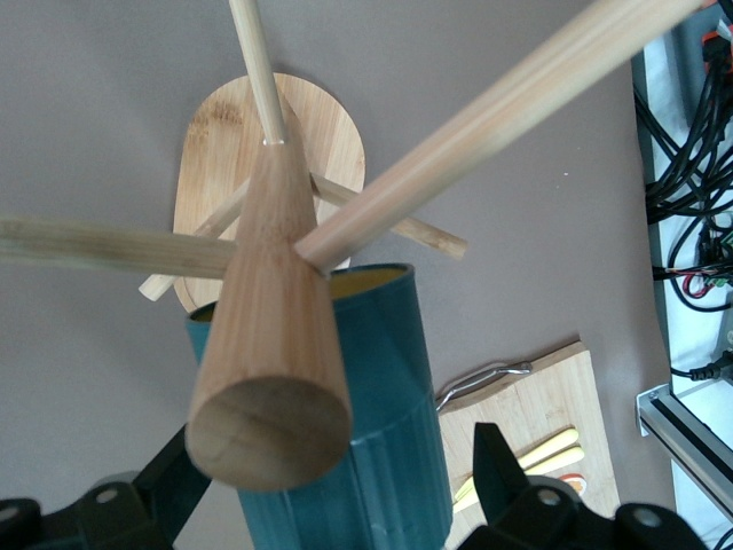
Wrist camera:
> Between the wooden peg rack at (269, 378) and the point at (141, 426), what's closest to the camera?
the wooden peg rack at (269, 378)
> For the cup at (367, 378) and the point at (278, 458), whose distance to the camera is larger?
the cup at (367, 378)
> In this image, which is closer: the point at (352, 232) or the point at (548, 391)?
the point at (352, 232)
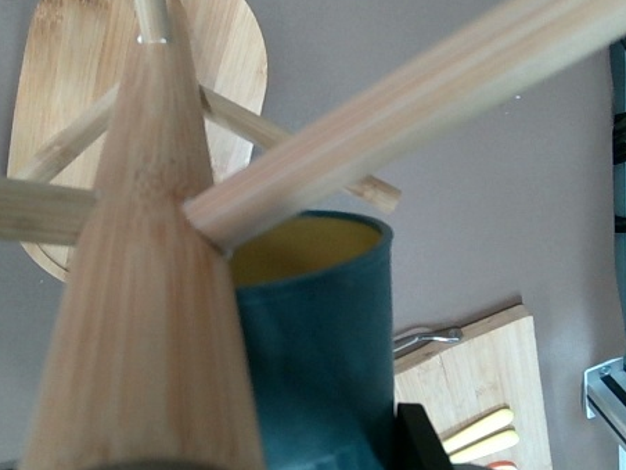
> Between the point at (10, 314) and the cup at (319, 354), what's closest to the camera?
the cup at (319, 354)
> For the point at (414, 284) and the point at (291, 311), whose distance to the camera is larger?
the point at (414, 284)
> In this image, which is closer: the point at (231, 431) or the point at (136, 173)?
the point at (231, 431)
